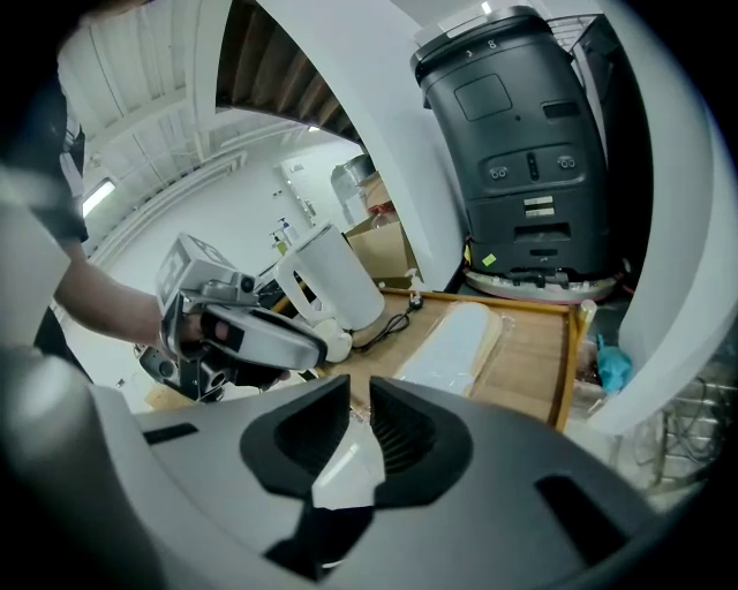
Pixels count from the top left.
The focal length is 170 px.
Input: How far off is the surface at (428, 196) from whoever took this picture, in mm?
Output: 621 millimetres
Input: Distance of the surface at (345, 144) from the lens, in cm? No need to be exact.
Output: 277 centimetres
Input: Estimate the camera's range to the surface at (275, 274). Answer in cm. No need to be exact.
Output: 31 centimetres
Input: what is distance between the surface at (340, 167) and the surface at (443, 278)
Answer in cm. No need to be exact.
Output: 147 centimetres
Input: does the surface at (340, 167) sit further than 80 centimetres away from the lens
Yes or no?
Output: Yes
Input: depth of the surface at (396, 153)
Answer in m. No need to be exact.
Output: 0.50 metres
